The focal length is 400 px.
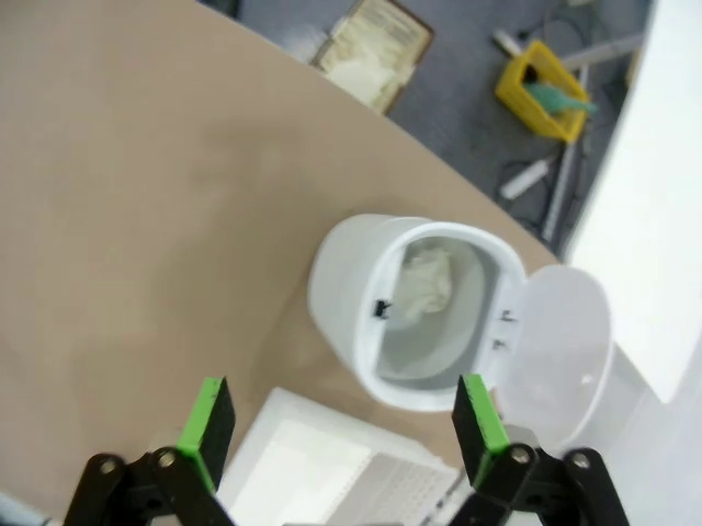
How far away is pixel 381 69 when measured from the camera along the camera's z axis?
1.118 m

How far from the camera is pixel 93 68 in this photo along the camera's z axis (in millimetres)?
268

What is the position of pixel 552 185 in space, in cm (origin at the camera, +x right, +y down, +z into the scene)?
(86.5, -37.1, 153.6)

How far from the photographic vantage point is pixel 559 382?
0.716ft

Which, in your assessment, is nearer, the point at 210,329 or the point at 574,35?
the point at 210,329

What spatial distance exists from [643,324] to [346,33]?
3.577 feet

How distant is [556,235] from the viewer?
1.582 m

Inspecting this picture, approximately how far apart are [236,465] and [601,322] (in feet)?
1.181

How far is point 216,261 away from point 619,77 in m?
2.253

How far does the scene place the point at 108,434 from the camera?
32.8 centimetres

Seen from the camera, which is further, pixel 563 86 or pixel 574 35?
pixel 574 35

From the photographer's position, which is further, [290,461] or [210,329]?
[290,461]

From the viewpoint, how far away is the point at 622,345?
552 mm

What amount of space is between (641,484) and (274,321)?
1333 mm

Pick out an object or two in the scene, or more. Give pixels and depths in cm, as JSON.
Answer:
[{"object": "crumpled wad", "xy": [422, 284], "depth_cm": 35.7}, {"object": "open bin", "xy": [362, 318], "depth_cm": 24.3}]

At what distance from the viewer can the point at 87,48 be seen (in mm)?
260

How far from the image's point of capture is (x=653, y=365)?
60.8 cm

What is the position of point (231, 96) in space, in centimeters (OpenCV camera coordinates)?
(-10.3, -15.3, 31.4)
